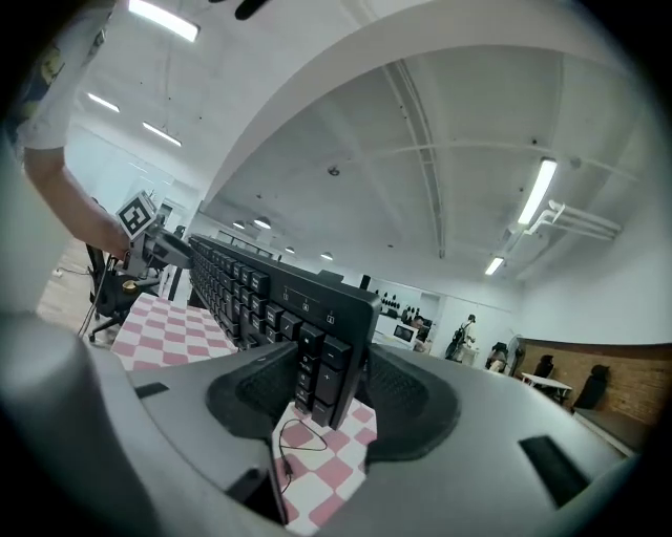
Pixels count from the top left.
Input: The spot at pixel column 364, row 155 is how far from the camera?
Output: 258.9 cm
